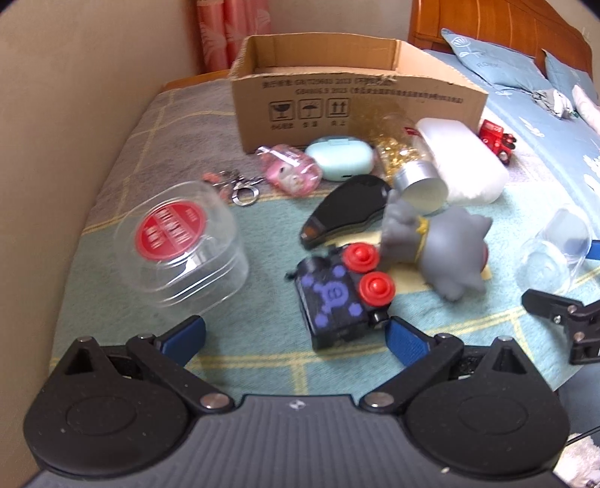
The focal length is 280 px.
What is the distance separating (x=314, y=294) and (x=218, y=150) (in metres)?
0.184

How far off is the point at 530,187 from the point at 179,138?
40.2 cm

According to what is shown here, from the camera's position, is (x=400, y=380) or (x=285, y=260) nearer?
(x=400, y=380)

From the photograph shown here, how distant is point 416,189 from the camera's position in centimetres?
17.9

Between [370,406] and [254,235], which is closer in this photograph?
[370,406]

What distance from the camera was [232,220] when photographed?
0.504 feet

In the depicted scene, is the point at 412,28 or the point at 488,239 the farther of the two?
the point at 412,28

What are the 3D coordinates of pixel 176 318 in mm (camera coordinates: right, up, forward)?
(-74, -41, 158)

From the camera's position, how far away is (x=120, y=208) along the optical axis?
8.51 inches

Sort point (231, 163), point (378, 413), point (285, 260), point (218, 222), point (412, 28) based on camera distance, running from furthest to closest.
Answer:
1. point (412, 28)
2. point (231, 163)
3. point (285, 260)
4. point (218, 222)
5. point (378, 413)

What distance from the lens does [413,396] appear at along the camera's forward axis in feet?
0.204

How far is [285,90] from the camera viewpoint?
197mm

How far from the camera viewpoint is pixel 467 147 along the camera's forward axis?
197 millimetres

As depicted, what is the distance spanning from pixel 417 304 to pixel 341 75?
180 mm

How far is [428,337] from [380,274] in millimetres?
47

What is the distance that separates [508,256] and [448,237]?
94mm

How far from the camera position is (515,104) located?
66.6 centimetres

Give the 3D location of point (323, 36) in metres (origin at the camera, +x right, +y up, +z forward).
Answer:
(0.042, 0.336, 0.341)

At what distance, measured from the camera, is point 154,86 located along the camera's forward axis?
0.374m

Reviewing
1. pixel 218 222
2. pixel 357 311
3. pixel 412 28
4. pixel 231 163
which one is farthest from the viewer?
pixel 412 28

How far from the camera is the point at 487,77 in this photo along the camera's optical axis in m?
0.769

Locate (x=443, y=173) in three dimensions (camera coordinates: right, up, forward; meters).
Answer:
(0.118, 0.063, 0.198)

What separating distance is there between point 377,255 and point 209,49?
2.438 ft
